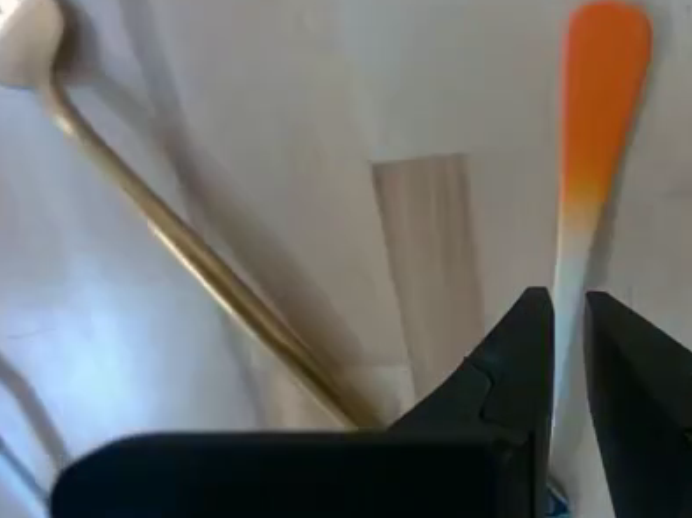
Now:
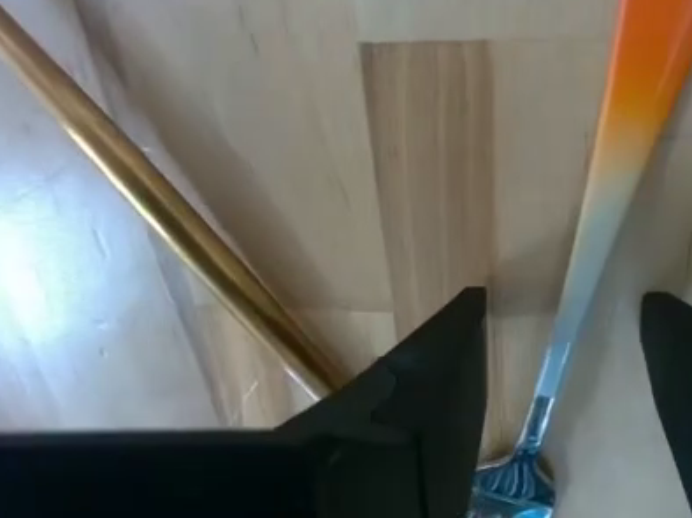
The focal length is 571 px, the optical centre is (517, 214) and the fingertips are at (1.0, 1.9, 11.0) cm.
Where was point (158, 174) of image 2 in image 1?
[229, 271]
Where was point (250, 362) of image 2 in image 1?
[300, 413]
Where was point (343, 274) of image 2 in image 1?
[369, 336]
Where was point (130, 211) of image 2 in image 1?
[210, 301]
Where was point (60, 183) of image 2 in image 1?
[159, 284]
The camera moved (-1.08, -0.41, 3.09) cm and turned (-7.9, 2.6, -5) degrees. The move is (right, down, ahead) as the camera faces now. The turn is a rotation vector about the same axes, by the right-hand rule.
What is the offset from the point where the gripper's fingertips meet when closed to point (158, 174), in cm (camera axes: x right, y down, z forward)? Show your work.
In image 1: (229, 271)
Lens distortion: small
Corrected for the turn = (229, 271) rotated by (7.9, -2.6, 5) degrees = (196, 166)
Disparity in x = 196 - 158 = 38 px
Pixels from centre = 196 - 517 = -321 px
Depth = (focal length × move right - pixels from centre × move ahead) / disparity = (571 × (-1.08) - (-321) × 3.09) / 38 = (-616.68 - (-991.89)) / 38 = 375.21 / 38 = 9.9 cm
Right of the camera = (x - centre x) × depth / focal length = (158 - 517) × 9.9 / 571 = -6.2 cm
Down from the camera = (y - centre y) × depth / focal length = (174 - 214) × 9.9 / 571 = -0.7 cm
From the fingertips = (right, down, depth) - fingertips = (-6.2, -0.7, 9.9) - (1.0, 1.9, 11.0) = (-7.2, -2.6, -1.1) cm
Between the fingers? no
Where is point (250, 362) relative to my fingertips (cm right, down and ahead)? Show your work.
In image 1: (300, 413)
Lens distortion: small
Corrected for the turn = (300, 413) rotated by (7.9, -2.6, 5) degrees = (265, 311)
Disparity in y = 311 - 362 = -51 px
Pixels from centre = 311 - 214 = 97 px
Depth = (focal length × move down - pixels from centre × move ahead) / disparity = (571 × (-0.41) - 97 × 3.09) / (-51) = (-234.11 - 299.73) / (-51) = -533.84 / (-51) = 10.5 cm
Right of the camera = (x - centre x) × depth / focal length = (250 - 517) × 10.5 / 571 = -4.9 cm
Down from the camera = (y - centre y) × depth / focal length = (362 - 214) × 10.5 / 571 = 2.7 cm
From the fingertips = (right, down, depth) - fingertips = (-4.9, 2.7, 10.5) - (1.0, 1.9, 11.0) = (-5.9, 0.8, -0.5) cm
Between the fingers? no
